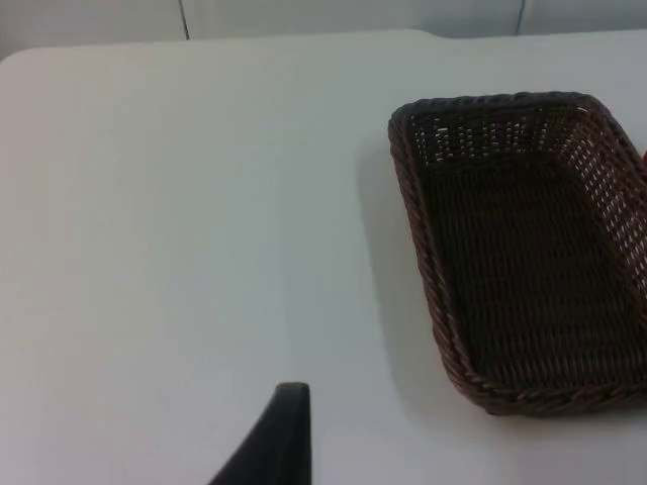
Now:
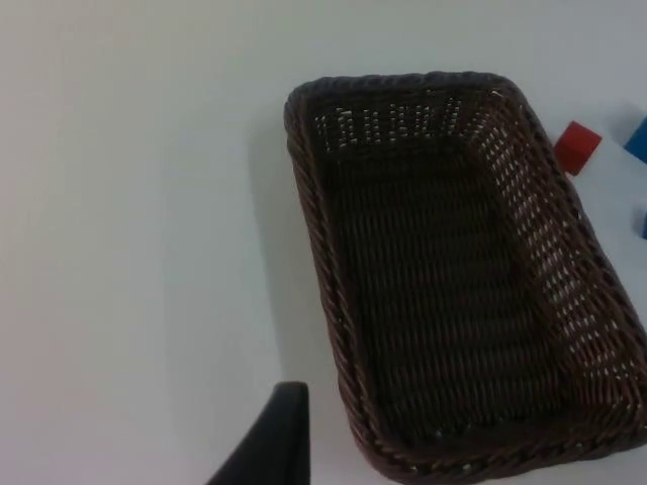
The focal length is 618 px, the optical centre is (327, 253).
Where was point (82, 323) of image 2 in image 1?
[217, 291]
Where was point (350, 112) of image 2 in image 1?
[446, 129]
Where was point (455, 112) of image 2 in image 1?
[544, 128]
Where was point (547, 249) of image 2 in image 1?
[634, 238]
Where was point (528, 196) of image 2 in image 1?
[615, 195]
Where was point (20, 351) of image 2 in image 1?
[168, 309]
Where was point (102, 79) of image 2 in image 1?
[239, 114]
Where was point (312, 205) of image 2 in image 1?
[411, 194]
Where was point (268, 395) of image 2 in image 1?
[370, 354]
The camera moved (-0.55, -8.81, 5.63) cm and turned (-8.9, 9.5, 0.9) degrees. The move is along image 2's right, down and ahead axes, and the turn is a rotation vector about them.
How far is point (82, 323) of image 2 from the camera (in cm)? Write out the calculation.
Same point in image 1: (217, 291)
Lens distortion: small
Corrected for the turn = (217, 291) rotated by (8.9, -9.5, -0.9) degrees = (106, 197)
Shift in y = 197 - 323 = -126 px
Pixels from centre = 197 - 253 = -56 px
Depth = (focal length * move down - pixels from centre * move ahead) / shift = (618 * (-8.81) - (-56) * 5.63) / (-126) = (-5444.58 - (-315.28)) / (-126) = -5129.3 / (-126) = 40.7 cm
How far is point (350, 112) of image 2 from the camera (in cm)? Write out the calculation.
Same point in image 1: (446, 129)
Lens distortion: small
Corrected for the turn = (446, 129) rotated by (8.9, -9.5, -0.9) degrees = (342, 27)
Shift in y = 27 - 112 = -85 px
Pixels from centre = 27 - 253 = -226 px
Depth = (focal length * move down - pixels from centre * move ahead) / shift = (618 * (-8.81) - (-226) * 5.63) / (-85) = (-5444.58 - (-1272.38)) / (-85) = -4172.2 / (-85) = 49.1 cm
